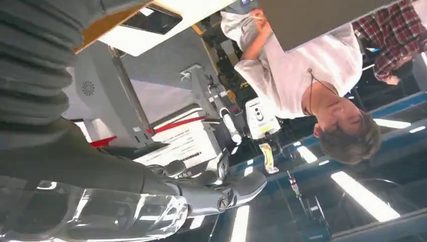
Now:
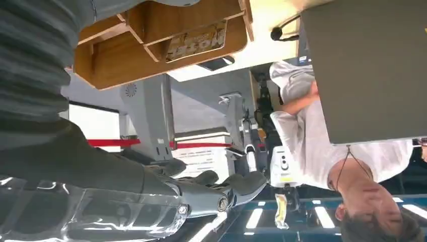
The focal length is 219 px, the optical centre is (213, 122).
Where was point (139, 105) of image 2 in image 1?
[102, 101]
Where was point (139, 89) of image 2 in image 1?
[96, 85]
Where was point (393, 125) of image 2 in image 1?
[327, 21]
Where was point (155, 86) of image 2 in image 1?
[112, 78]
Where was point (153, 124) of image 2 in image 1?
[124, 115]
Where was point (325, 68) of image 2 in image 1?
out of view
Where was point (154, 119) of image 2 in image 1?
[123, 110]
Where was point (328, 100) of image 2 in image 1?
[272, 19]
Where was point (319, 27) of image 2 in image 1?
out of view
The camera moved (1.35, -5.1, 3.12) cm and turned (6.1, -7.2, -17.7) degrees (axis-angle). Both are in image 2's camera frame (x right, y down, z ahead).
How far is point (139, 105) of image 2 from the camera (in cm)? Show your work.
Same point in image 1: (102, 101)
Lens distortion: small
Corrected for the turn = (102, 101) rotated by (-6.1, 7.2, 17.7) degrees = (143, 98)
Shift in y = 98 - 105 = -7 px, too small to triangulate
Depth by eye ≈ 133.8 cm
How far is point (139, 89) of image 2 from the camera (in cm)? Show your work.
Same point in image 1: (96, 85)
Lens distortion: small
Corrected for the turn = (96, 85) rotated by (-6.1, 7.2, 17.7) degrees = (143, 82)
Shift in y = 82 - 89 = -7 px, too small to triangulate
Depth by eye ≈ 134.2 cm
